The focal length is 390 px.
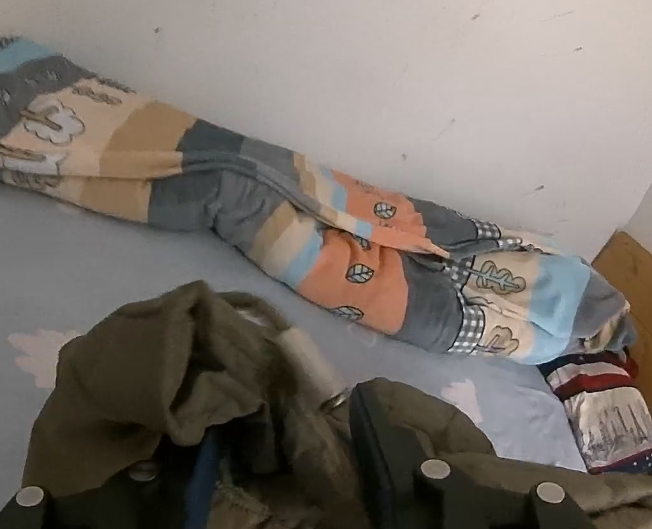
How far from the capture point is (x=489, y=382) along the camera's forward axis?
681 mm

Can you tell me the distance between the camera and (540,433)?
24.40 inches

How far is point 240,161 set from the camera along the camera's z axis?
59.3 cm

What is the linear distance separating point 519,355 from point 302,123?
758 mm

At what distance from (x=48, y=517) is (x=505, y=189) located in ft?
4.029

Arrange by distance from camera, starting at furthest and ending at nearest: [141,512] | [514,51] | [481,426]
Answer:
[514,51], [481,426], [141,512]

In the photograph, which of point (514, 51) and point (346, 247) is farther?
point (514, 51)

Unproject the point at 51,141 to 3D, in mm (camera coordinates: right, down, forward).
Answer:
(-431, -208, 495)

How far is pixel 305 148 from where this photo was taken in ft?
3.331

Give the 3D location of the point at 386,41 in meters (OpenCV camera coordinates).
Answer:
(0.165, -0.572, 0.881)

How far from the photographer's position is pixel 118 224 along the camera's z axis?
21.63 inches

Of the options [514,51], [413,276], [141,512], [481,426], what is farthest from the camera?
[514,51]

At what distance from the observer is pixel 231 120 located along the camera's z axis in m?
0.966

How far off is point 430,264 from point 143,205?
20.29 inches

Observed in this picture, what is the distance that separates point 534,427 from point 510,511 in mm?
721

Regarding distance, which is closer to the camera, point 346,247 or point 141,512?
point 141,512

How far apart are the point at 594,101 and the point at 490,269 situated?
2.456 feet

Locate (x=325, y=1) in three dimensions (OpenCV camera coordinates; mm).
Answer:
(15, -661, 825)

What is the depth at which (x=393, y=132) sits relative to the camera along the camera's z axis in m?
1.002

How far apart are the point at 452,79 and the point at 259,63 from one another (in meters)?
0.505

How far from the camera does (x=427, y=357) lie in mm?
652

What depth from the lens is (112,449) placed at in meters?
0.077

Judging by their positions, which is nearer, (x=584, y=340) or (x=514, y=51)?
(x=584, y=340)
